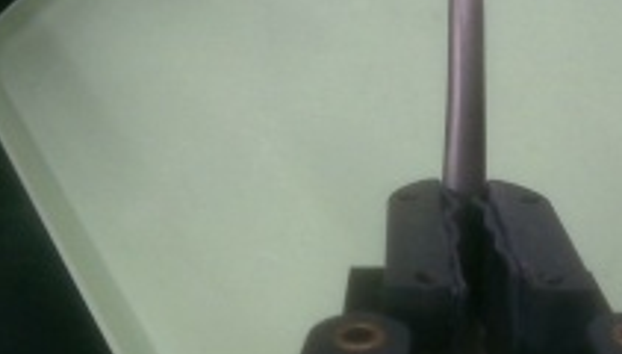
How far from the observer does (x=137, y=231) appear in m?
0.277

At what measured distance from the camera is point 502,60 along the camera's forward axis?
23.3cm

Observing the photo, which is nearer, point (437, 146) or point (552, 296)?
point (552, 296)

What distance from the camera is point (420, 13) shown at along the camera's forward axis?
262 millimetres

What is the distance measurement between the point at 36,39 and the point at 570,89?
28.9 cm

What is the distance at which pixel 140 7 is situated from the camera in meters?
0.347

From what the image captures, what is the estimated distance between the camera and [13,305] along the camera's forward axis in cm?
29.0

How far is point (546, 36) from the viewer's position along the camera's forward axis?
229 mm

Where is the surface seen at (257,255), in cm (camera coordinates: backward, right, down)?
(-24.5, -1.9, 2.9)

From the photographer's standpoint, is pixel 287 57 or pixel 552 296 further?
pixel 287 57

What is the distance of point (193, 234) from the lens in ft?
0.863

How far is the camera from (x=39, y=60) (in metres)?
0.364

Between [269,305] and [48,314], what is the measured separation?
0.103 meters

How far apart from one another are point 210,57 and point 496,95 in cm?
13.9

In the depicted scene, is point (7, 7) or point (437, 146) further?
point (7, 7)

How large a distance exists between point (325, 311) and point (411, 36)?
11.5 centimetres

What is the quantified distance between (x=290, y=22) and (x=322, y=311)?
13.6 centimetres

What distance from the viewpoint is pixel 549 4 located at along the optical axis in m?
0.235

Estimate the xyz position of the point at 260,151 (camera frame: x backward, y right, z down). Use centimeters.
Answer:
(-26.6, -1.9, -1.0)

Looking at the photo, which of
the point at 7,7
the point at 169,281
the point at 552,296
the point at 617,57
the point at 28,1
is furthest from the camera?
the point at 7,7

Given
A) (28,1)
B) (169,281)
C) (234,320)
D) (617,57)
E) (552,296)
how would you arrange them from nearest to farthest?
1. (552,296)
2. (617,57)
3. (234,320)
4. (169,281)
5. (28,1)

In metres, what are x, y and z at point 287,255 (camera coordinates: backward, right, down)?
(-0.239, -0.008, 0.029)

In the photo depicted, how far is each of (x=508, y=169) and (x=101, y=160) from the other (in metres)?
0.186
